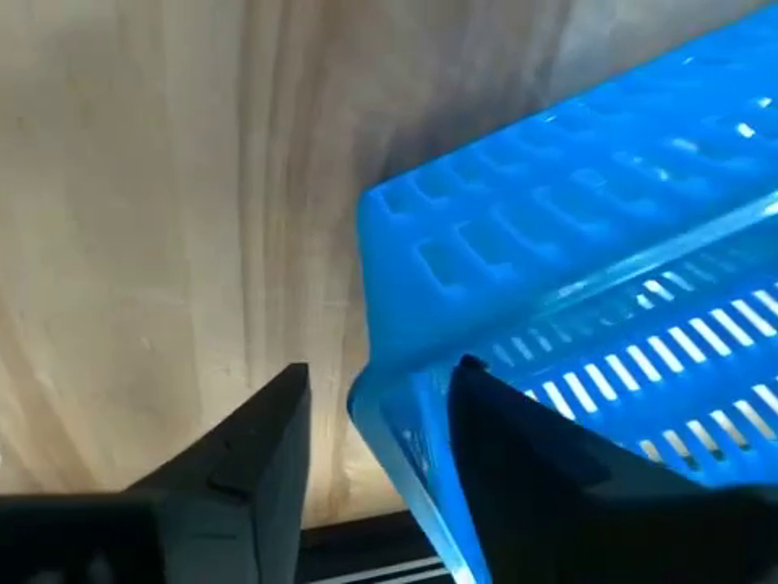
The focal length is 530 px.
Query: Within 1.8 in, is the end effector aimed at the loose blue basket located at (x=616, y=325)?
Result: No.
